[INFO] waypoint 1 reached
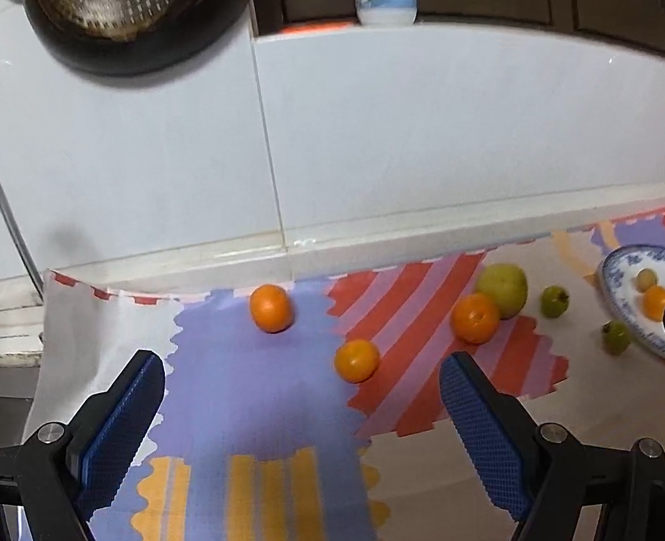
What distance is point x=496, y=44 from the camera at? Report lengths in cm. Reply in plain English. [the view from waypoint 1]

Point x=496, y=44 has a depth from the camera of 30.3 cm.

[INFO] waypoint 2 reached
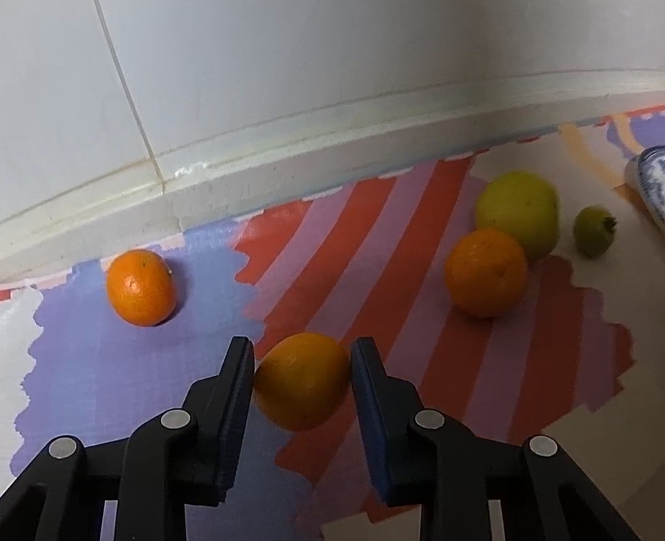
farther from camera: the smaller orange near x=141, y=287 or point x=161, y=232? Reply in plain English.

For the smaller orange near x=141, y=287 versus point x=161, y=232, the deeper object is point x=161, y=232.

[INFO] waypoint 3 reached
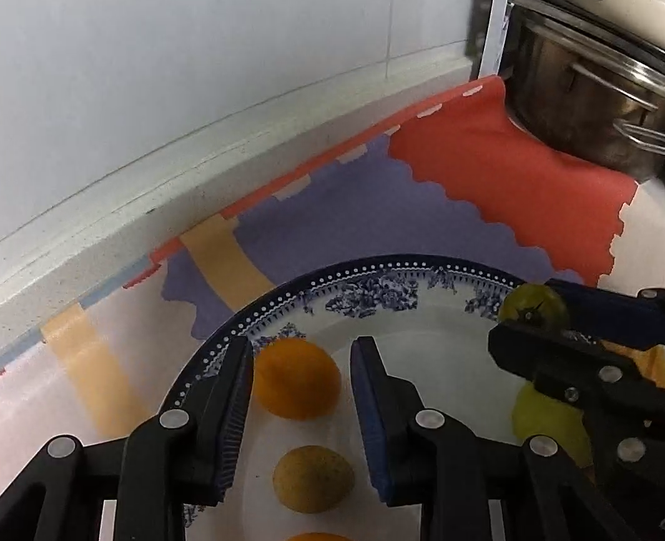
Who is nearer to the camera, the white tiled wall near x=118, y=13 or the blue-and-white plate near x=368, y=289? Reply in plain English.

Depth-wise, of the white tiled wall near x=118, y=13 and the blue-and-white plate near x=368, y=289, the nearer is the white tiled wall.

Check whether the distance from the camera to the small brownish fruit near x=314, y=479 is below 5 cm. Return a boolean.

false

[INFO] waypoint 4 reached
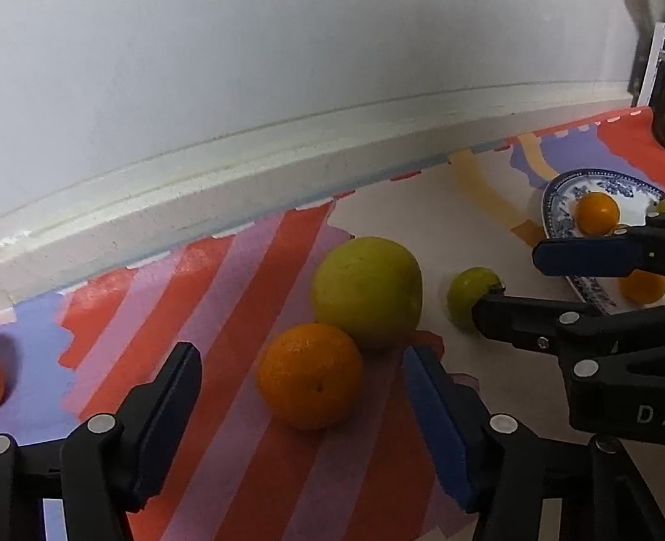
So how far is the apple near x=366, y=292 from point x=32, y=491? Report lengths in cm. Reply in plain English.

The distance separating the apple near x=366, y=292 and point x=32, y=491 is roughly 12.8 cm.

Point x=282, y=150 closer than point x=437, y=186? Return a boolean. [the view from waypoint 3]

true

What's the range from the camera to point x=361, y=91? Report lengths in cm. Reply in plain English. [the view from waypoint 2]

Along the camera's viewing axis, point x=361, y=91 is 22.6 cm out.

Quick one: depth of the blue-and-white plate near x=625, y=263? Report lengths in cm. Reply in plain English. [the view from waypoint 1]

The estimated depth of the blue-and-white plate near x=625, y=263 from the camera is 34.7 cm.

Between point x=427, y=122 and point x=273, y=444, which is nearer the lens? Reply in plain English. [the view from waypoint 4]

Depth-wise, of point x=273, y=444 and point x=427, y=122, the nearer is point x=273, y=444.

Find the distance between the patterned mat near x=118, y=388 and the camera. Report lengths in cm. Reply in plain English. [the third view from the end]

Relative to the camera, the patterned mat near x=118, y=388 sits at a depth of 16.9 cm.

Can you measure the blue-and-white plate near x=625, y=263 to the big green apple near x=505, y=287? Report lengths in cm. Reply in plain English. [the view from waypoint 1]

Straight-line distance, the blue-and-white plate near x=625, y=263 to the big green apple near x=505, y=287: 19.7 cm.

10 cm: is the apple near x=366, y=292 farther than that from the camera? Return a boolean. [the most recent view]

true

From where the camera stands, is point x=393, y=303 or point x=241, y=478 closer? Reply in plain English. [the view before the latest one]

Looking at point x=393, y=303 and point x=241, y=478, what sits nearer the lens is point x=241, y=478.

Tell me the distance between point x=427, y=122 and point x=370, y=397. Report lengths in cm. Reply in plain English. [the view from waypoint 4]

The Euclidean distance from point x=427, y=122 to point x=370, y=397 measures 18.6 cm.

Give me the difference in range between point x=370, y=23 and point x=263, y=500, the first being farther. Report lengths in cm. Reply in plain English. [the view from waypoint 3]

The camera's distance to point x=370, y=23 is greater than its distance to point x=263, y=500 by 9.4 cm.

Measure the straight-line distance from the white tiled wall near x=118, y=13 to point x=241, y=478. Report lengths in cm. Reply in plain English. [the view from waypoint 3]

The Euclidean distance from the white tiled wall near x=118, y=13 to point x=241, y=478 measures 18.8 cm.

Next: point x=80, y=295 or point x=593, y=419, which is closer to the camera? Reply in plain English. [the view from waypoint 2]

Between point x=80, y=295 and point x=593, y=419, the one closer to the camera is point x=593, y=419.

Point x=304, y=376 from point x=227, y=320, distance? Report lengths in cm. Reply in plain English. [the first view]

In the real scene, point x=304, y=376 and point x=227, y=320 are separated by 10.6 cm, point to point.

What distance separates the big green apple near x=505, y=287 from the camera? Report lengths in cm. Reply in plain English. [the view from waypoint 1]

The photo places the big green apple near x=505, y=287 at a depth of 30.2 cm.

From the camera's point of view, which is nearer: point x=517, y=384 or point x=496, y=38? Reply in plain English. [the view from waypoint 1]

For point x=517, y=384 versus point x=496, y=38, closer to the camera is point x=517, y=384.

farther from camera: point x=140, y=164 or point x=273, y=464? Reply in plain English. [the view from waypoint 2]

Between point x=140, y=164 and point x=273, y=464, the greater distance from the camera belongs to point x=140, y=164.

